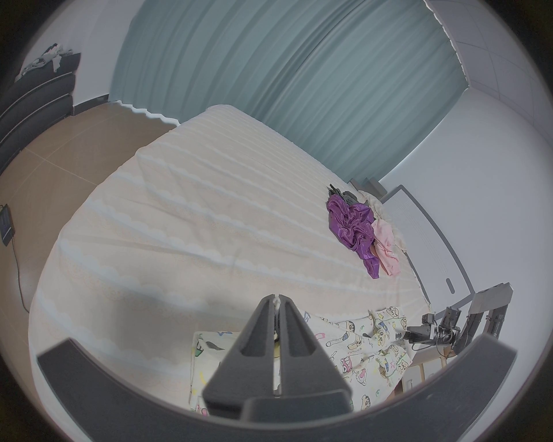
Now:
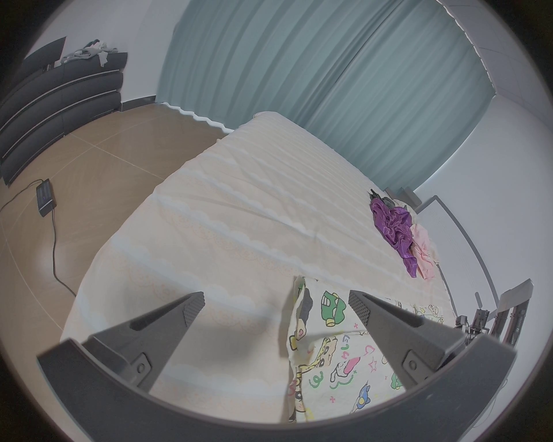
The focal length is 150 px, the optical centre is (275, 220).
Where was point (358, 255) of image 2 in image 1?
[298, 275]
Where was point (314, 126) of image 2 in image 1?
[274, 118]
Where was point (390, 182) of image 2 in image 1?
[355, 173]
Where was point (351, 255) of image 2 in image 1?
[286, 277]
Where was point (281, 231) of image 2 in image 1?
[183, 267]
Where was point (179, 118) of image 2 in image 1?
[132, 117]
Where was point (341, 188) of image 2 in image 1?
[289, 189]
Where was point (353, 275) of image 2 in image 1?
hidden
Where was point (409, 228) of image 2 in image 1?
[371, 225]
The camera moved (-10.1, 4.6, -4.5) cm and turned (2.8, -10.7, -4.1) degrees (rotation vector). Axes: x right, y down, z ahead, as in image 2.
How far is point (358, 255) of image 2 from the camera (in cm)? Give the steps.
Same point in image 1: (298, 275)
Lens distortion: too large to triangulate
Depth ≈ 30.6 cm
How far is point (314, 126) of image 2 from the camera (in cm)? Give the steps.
Same point in image 1: (274, 118)
Lens distortion: too large to triangulate
Depth ≈ 124.5 cm
